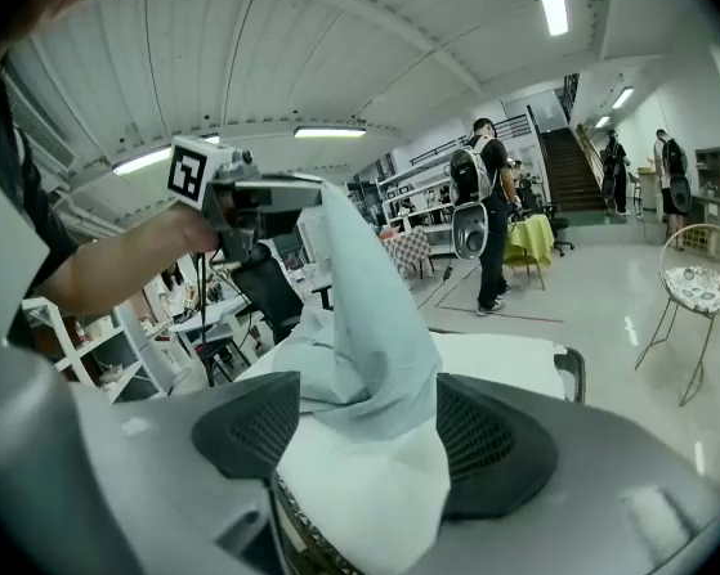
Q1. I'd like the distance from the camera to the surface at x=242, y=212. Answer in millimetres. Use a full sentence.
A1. In this image, the depth of the surface at x=242, y=212 is roughly 198 mm.

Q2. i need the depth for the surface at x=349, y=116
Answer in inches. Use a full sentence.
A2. The surface at x=349, y=116 has a depth from the camera of 100.9 in.

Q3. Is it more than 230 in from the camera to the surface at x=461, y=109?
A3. no

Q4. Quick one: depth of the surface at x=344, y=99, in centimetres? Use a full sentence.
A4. The distance between the lens and the surface at x=344, y=99 is 208.0 cm.

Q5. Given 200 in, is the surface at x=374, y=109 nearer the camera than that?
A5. yes

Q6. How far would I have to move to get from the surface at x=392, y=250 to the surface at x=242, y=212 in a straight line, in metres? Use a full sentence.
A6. As the crow flies, the surface at x=392, y=250 to the surface at x=242, y=212 is 2.469 m.

